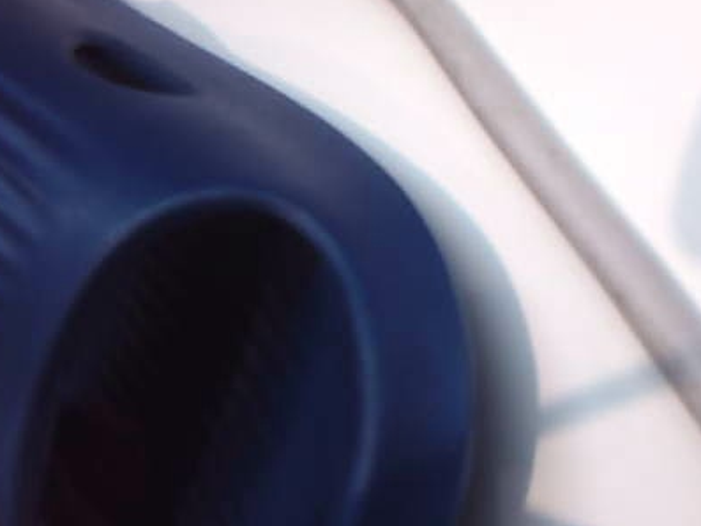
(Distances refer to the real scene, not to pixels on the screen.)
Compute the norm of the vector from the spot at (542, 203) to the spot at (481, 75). 2.4cm.
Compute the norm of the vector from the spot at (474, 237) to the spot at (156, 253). 4.9cm.
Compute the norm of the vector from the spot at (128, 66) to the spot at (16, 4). 2.4cm.
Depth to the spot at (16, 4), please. 14.7cm.
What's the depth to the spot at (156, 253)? 11.7cm.
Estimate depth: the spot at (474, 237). 12.8cm.
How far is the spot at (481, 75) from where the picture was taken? 12.6cm.
